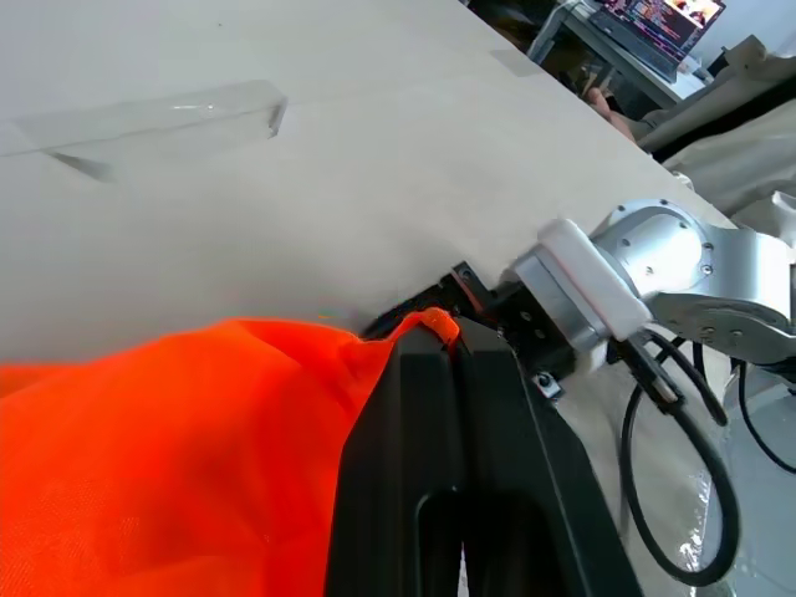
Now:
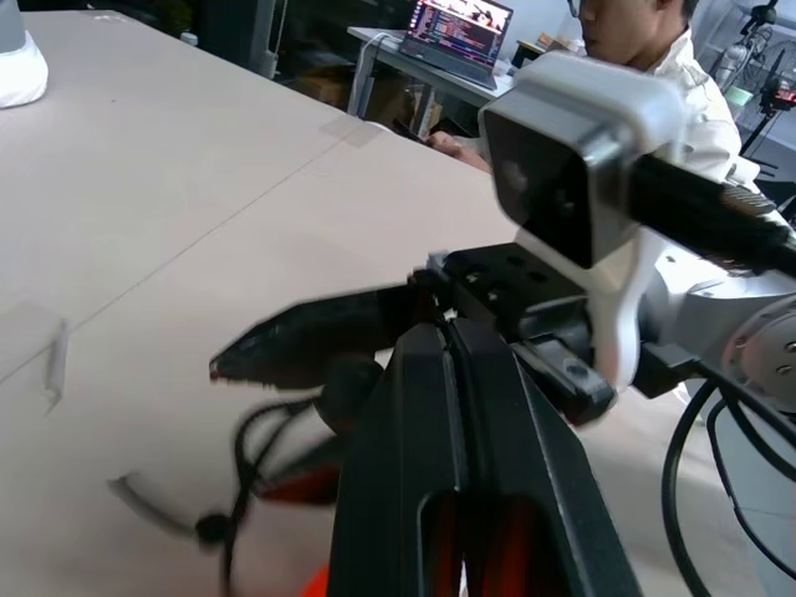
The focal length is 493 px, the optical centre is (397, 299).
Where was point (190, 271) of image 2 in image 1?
[367, 105]
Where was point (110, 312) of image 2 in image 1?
[312, 105]
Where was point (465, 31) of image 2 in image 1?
[665, 17]
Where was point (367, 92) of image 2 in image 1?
[543, 53]
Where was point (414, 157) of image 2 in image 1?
[565, 102]
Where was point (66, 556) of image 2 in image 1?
[266, 205]
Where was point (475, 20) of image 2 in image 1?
[680, 8]
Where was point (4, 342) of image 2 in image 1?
[250, 94]
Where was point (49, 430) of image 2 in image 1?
[267, 147]
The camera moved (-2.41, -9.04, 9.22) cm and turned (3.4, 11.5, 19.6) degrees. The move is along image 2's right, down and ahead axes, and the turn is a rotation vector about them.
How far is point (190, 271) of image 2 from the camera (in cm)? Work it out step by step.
Same point in image 1: (367, 105)
Lens distortion: small
Corrected for the turn = (367, 105) rotated by (-3.4, -11.5, -19.6) degrees = (208, 168)
Disparity in y = 168 - 271 = -103 px
Pixels from centre = 168 - 299 = -131 px
Depth = (focal length * move down - pixels from centre * move ahead) / disparity = (493 * (-9.04) - (-131) * 9.22) / (-103) = (-4456.72 - (-1207.82)) / (-103) = -3248.9 / (-103) = 31.5 cm
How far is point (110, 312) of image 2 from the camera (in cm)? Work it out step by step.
Same point in image 1: (312, 105)
Lens distortion: small
Corrected for the turn = (312, 105) rotated by (-3.4, -11.5, -19.6) degrees = (150, 184)
Disparity in y = 184 - 312 = -128 px
Pixels from centre = 184 - 299 = -115 px
Depth = (focal length * move down - pixels from centre * move ahead) / disparity = (493 * (-9.04) - (-115) * 9.22) / (-128) = (-4456.72 - (-1060.3)) / (-128) = -3396.42 / (-128) = 26.5 cm
